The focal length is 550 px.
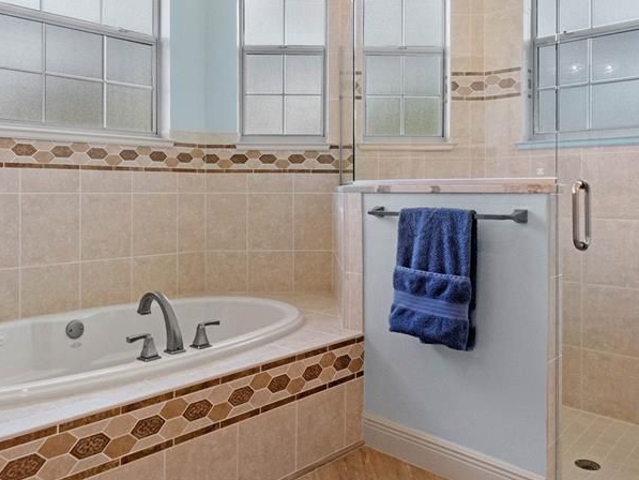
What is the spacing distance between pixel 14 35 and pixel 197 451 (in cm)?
208

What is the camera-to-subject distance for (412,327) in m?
2.05

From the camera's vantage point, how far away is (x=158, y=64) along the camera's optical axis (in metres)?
3.05

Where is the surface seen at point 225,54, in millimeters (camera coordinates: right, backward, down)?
(-550, -3137, -1086)

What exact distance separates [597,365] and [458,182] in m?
0.90

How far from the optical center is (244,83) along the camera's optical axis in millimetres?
3212

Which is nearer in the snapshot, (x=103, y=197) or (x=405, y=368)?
(x=405, y=368)

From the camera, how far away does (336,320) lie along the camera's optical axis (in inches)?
100

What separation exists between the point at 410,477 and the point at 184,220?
176 cm

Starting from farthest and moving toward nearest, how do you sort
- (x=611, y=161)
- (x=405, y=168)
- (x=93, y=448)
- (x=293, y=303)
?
(x=293, y=303), (x=405, y=168), (x=611, y=161), (x=93, y=448)

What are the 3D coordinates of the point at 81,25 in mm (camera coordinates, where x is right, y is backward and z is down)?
(-1221, -2750, -1103)

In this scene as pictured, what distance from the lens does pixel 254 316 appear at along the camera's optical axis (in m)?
2.84

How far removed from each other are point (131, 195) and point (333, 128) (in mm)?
1169

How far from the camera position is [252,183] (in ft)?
10.4

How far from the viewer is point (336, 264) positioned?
3075 millimetres

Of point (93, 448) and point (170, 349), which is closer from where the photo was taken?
point (93, 448)

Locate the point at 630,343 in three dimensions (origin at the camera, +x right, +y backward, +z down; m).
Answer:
(1.25, -2.24, 0.41)

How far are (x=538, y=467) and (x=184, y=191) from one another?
216cm

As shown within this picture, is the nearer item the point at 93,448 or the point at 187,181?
the point at 93,448

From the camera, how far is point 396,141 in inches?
101

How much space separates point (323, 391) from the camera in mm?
2175

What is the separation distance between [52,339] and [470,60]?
2.20 m

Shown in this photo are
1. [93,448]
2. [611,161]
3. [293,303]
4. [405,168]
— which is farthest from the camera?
[293,303]
